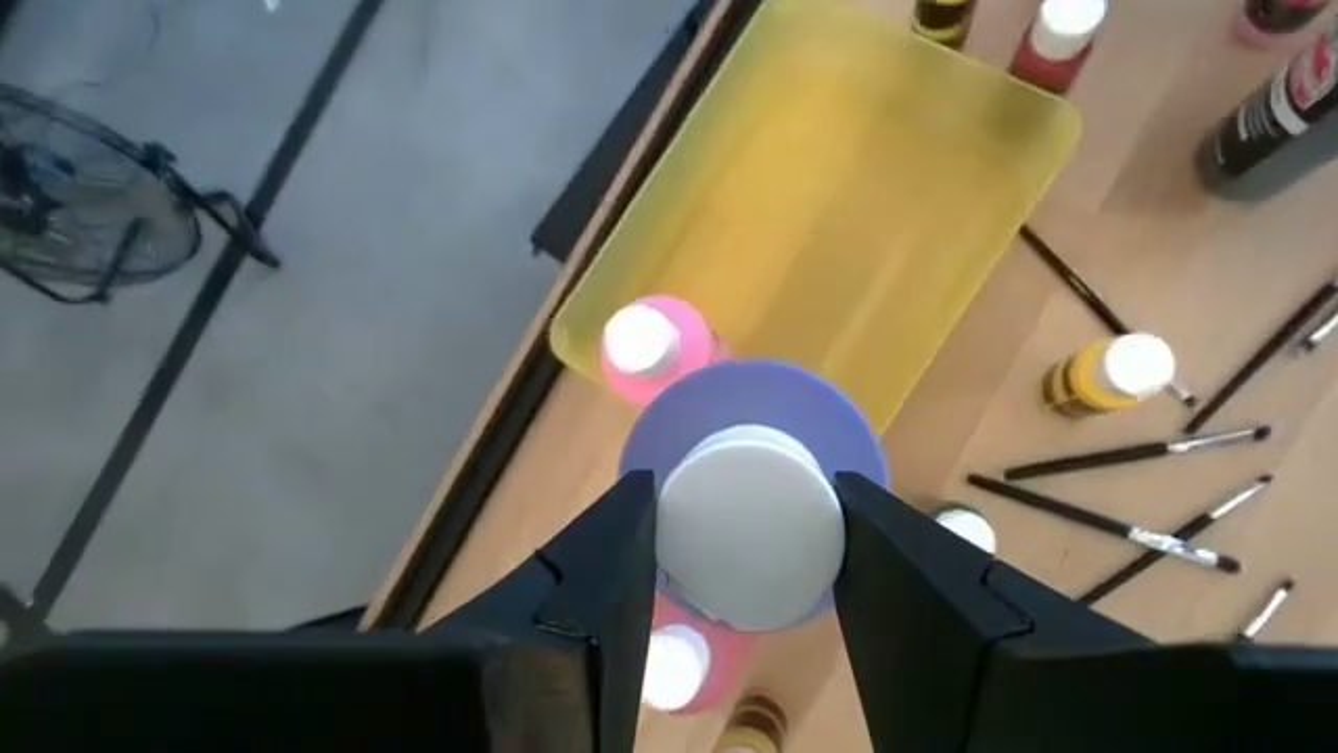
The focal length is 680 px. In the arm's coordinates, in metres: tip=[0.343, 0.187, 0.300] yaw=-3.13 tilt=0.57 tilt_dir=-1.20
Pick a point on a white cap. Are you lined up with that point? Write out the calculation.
White cap: pixel (747, 519)
Where the gripper would land: (737, 501)
Gap right in the image ≈ 0.003 m
Gap up in the image ≈ -0.003 m
Image right, in the arm's axes = (cos(yaw), sin(yaw)) = (cos(-3.13), sin(-3.13)) = (-1.000, -0.012)
Image up, in the arm's axes = (-sin(yaw), cos(yaw)) = (0.012, -1.000)
Move = gap right × image right + gap up × image up = 0.003 × (-1.000, -0.012) + (-0.003) × (0.012, -1.000) = (-0.003, 0.003) m
New position = tip + move = (0.343, 0.187) + (-0.003, 0.003) = (0.340, 0.190) m
Distance to move = √((-0.003)² + 0.003²) = 0.004 m
Lined up (within 0.02 m)? 0.004 < 0.02, so yes
